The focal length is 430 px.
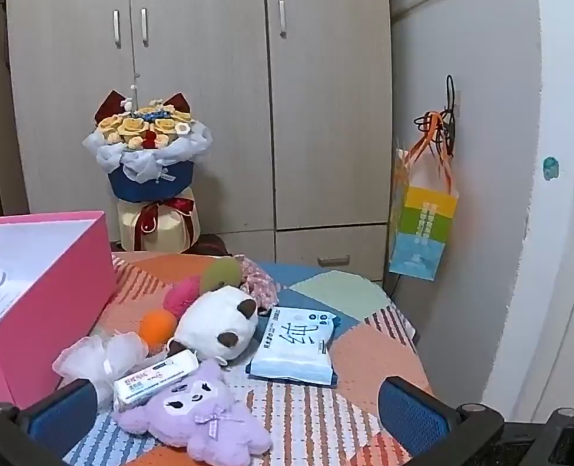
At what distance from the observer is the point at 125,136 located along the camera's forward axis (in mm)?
857

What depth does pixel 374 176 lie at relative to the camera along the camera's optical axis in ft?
4.13

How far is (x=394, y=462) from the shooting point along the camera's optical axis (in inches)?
11.84

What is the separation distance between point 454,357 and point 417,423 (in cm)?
87.4

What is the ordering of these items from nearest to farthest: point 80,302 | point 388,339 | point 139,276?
point 80,302
point 388,339
point 139,276

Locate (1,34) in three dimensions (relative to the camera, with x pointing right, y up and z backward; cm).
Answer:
(-89.3, 68.6, -110.2)

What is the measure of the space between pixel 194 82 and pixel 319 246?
590 mm

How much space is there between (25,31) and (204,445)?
1.15 m

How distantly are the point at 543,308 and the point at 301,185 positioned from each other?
2.410ft

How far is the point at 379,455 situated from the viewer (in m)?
0.31

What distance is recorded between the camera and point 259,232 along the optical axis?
1.25 m

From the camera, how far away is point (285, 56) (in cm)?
110.3

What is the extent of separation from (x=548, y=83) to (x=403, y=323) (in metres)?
0.43

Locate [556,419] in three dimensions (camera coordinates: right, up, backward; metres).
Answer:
(0.062, -0.039, -0.079)

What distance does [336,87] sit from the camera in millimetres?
1152

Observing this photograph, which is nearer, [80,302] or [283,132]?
[80,302]

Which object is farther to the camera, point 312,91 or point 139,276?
point 312,91

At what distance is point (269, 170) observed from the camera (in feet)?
3.93

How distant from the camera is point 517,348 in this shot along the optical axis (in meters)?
0.71

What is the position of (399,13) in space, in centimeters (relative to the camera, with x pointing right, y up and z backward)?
(34.4, 65.3, -115.5)

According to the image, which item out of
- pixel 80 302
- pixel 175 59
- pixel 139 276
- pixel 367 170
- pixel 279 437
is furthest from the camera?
pixel 367 170

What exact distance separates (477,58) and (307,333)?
0.65 metres

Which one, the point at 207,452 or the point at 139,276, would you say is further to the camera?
the point at 139,276
